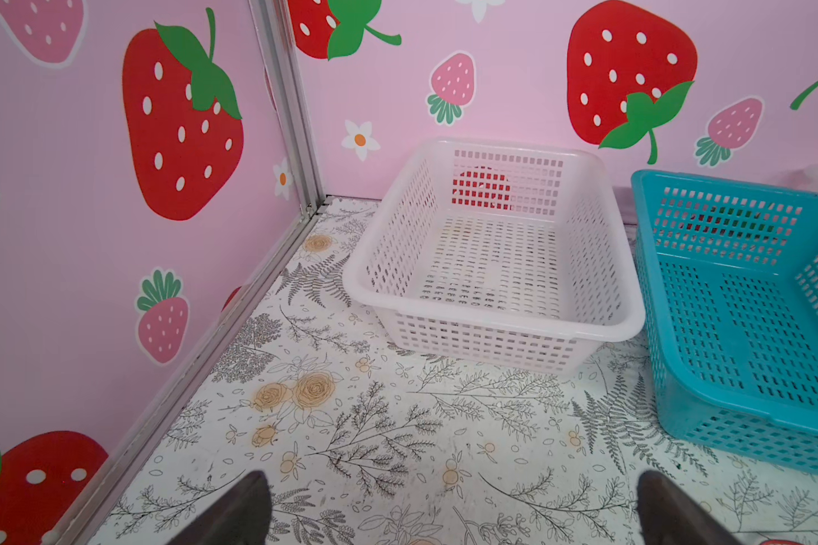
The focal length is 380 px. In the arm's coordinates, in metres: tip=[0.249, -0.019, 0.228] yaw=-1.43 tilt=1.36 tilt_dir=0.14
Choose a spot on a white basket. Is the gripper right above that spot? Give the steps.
White basket: pixel (490, 265)
Going straight down, the gripper lands: below the picture
Offset right in the picture ≈ 0.053 m
Offset up in the picture ≈ 0.364 m
Picture right, in the arm's axes = (cos(yaw), sin(yaw)) = (cos(-1.43), sin(-1.43)) = (0.140, -0.990)
Picture up, in the arm's axes = (-sin(yaw), cos(yaw)) = (0.990, 0.140)
Move = offset right · picture right + offset up · picture up = 0.053 · (0.140, -0.990) + 0.364 · (0.990, 0.140) = (0.368, -0.002) m
Goal = tip + move = (0.249, -0.019) + (0.368, -0.002) = (0.617, -0.021) m
Distance to move = √(0.368² + (-0.002)²) = 0.368 m
Lined up (within 0.02 m)? 0.368 ≥ 0.02, so no
